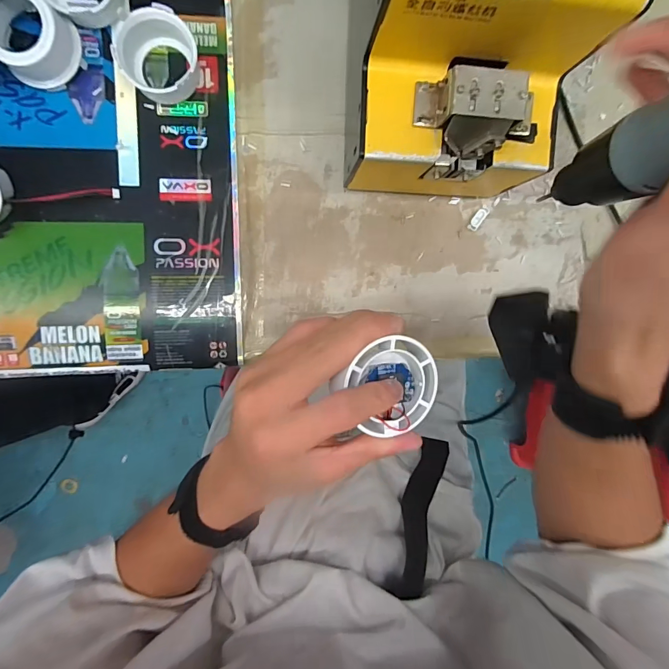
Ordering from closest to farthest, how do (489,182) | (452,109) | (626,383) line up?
(626,383), (452,109), (489,182)

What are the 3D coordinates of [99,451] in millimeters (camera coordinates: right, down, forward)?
(-592, 295, 997)

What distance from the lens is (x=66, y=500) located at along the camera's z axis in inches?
39.78

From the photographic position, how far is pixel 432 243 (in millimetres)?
329

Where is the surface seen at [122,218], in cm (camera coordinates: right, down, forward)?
(-15.8, -8.6, 29.5)

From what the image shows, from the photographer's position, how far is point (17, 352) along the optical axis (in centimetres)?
29.1

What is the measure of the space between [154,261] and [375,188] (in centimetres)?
18.2

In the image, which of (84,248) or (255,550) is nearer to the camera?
(84,248)

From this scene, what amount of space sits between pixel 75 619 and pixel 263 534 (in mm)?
163

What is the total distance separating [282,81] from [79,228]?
19.0 centimetres

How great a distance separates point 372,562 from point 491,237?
12.53 inches

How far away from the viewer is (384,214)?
0.32 m

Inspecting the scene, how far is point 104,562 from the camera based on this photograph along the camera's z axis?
0.991ft

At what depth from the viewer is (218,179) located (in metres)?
0.30

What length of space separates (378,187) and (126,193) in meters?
0.19

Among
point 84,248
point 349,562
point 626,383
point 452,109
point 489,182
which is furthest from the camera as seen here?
point 349,562

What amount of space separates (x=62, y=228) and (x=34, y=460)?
0.98 m

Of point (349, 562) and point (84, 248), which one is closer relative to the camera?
point (84, 248)

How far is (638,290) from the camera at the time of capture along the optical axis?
0.451ft

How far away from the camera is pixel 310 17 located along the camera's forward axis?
0.30 m

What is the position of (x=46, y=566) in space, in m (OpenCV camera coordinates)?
(-0.221, 0.177, 0.303)

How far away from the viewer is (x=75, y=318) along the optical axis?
0.961 ft
